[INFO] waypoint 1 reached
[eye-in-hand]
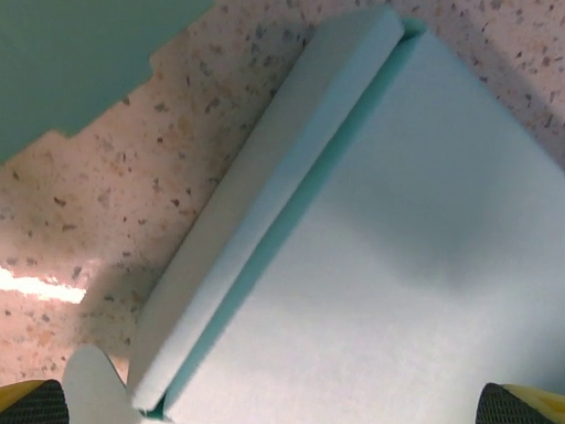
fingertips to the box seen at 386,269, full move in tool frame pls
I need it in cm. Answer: 2.8 to the right, then 2.0 up, then 2.4 forward
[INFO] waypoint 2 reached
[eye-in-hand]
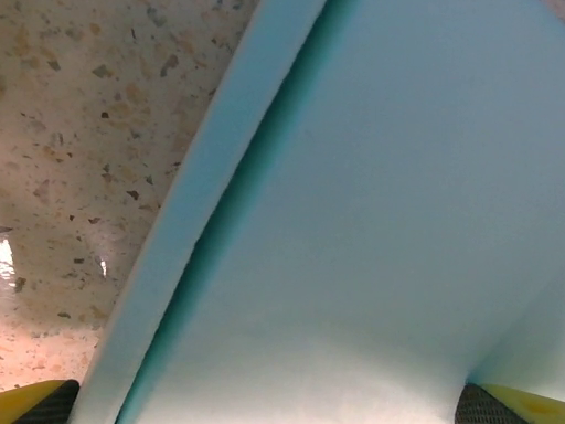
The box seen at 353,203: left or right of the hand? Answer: right
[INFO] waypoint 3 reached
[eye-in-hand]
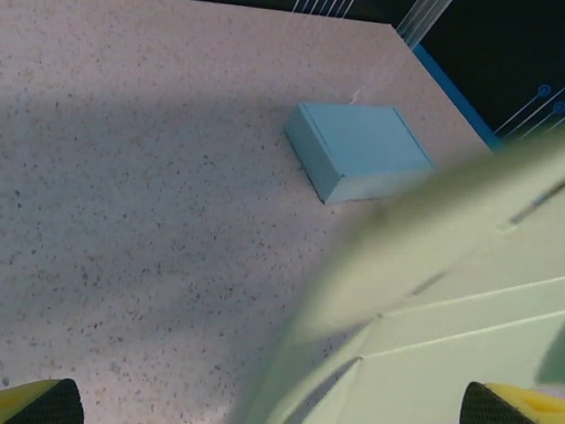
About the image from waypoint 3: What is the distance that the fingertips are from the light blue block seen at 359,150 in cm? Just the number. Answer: 40.5
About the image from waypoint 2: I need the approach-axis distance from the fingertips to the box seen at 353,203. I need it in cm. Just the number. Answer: 0.8
